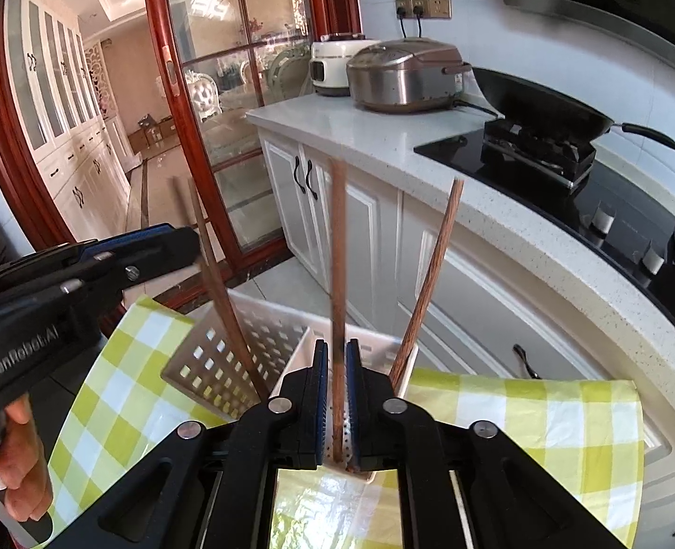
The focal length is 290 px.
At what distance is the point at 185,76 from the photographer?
0.82 meters

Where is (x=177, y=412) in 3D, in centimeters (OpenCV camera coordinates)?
(-19.3, 16.5, 28.2)

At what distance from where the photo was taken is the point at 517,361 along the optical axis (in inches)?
16.71

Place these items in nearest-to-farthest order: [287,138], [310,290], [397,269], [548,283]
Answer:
[548,283] → [397,269] → [287,138] → [310,290]

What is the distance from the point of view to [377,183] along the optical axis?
553 millimetres

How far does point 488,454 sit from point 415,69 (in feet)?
2.56

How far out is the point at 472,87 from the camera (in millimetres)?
729

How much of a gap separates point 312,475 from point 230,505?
237 millimetres

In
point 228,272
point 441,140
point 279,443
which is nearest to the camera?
point 279,443

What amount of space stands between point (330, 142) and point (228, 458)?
615mm

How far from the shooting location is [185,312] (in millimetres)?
1364

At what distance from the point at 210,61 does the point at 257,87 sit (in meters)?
0.25

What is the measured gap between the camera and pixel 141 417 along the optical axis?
0.28 metres

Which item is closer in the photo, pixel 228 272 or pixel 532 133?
pixel 532 133

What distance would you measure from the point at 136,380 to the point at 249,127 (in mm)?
1153

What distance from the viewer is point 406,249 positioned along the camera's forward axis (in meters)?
0.58

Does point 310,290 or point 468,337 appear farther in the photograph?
point 310,290

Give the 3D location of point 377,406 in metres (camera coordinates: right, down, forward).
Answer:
(0.012, 0.041, 0.083)

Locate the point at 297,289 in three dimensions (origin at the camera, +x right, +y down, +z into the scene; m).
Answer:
(-0.188, 0.070, 1.367)

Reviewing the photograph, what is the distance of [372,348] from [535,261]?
25.7 cm

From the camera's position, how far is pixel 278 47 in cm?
96.6

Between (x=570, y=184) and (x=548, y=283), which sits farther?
(x=570, y=184)

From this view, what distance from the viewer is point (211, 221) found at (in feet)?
4.09
